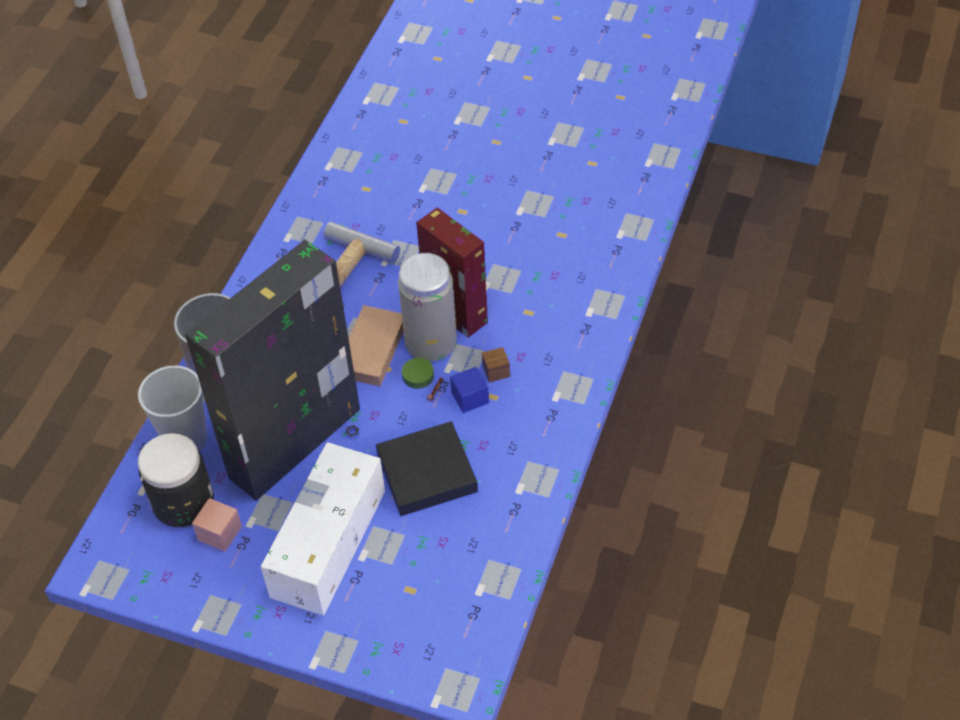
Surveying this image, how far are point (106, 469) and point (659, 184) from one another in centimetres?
119.8

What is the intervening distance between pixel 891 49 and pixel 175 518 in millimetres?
2223

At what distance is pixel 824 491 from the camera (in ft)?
8.718

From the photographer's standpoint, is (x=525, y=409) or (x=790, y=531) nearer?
(x=525, y=409)

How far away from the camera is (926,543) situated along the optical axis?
2585 millimetres

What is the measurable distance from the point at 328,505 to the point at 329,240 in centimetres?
49.3

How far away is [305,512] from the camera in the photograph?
5.768 feet

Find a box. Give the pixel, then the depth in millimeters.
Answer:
[426,468], 1851 millimeters

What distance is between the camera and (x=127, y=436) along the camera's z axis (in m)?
2.781

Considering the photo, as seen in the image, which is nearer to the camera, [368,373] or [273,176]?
[368,373]

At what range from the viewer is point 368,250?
2088 millimetres

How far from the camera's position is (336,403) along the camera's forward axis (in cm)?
188.4

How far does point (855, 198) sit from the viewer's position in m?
3.093

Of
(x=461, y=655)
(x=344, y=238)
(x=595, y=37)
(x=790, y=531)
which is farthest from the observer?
(x=790, y=531)

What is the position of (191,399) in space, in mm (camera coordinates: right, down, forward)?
(-369, 51, 1898)

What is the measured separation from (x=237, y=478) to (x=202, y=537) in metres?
0.087

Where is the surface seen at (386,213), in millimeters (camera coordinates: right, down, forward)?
(-136, -213, 2155)

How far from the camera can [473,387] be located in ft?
6.266
